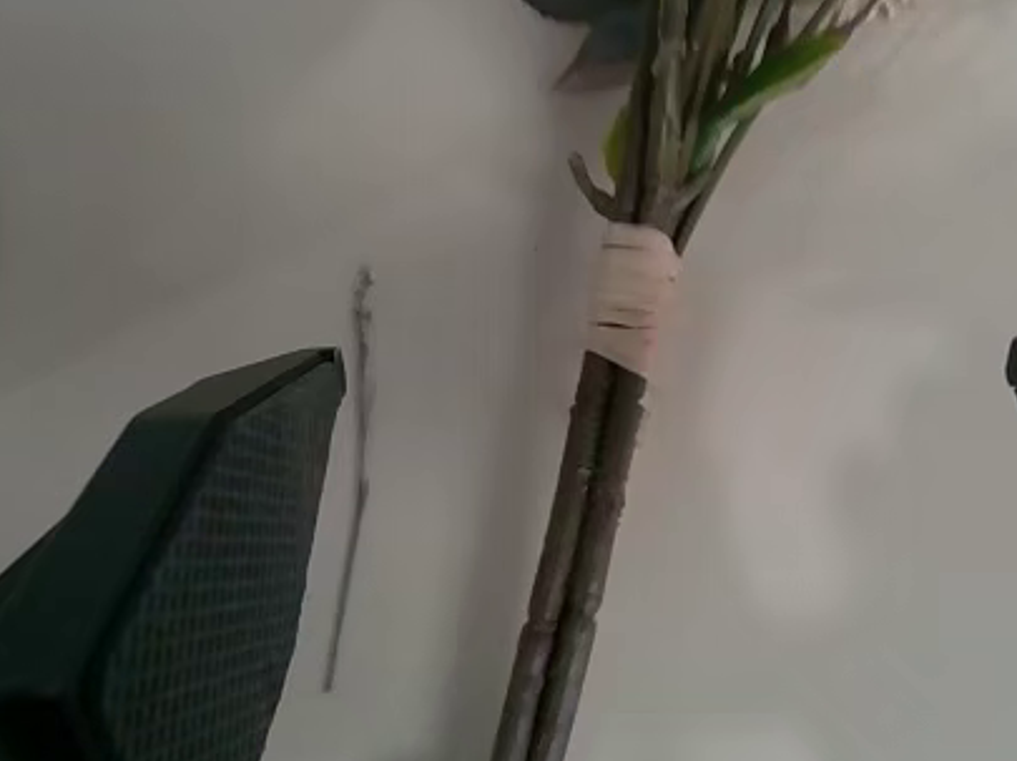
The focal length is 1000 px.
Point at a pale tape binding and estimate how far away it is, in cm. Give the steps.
Location: (636, 267)
Endpoints: (612, 359), (650, 226)
Span in the image = √((650 − 612)² + (359 − 226)²) = 138 px
Physical span ≈ 2.3 cm
Depth = focal length × physical span ÷ span in the image = 1000 × 2.3 ÷ 138 = 16.7 cm
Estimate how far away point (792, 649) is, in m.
0.166
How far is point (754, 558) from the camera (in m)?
0.172
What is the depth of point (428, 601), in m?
0.167
